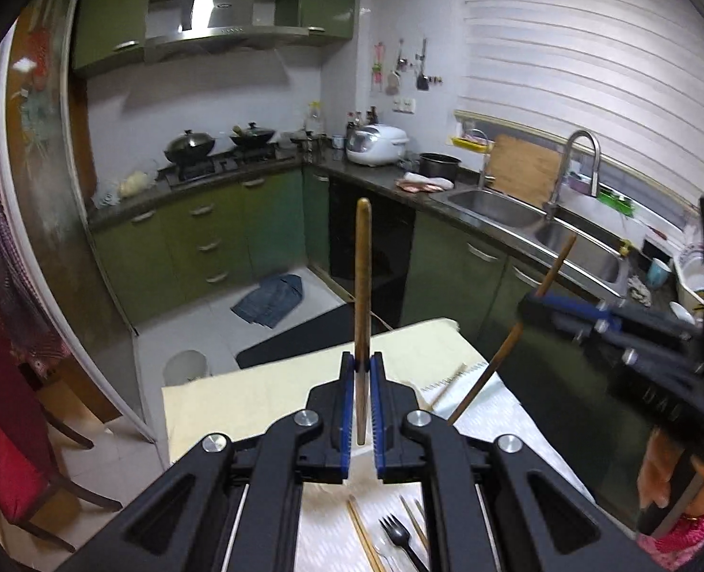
Prompt: depth check: the worktop located at (249, 396) beyond the surface at (288, 67)? True or false?
Response: False

Prompt: From the camera, how far is the surface at (391, 481) in metres?
Response: 0.07 m, roughly.

Prompt: What is the Euclidean distance between the worktop located at (249, 396) and the surface at (238, 161) in metres?
Response: I get 1.51 m.

Prompt: depth of the surface at (220, 325)
(in metres)
Response: That's 1.59 m.

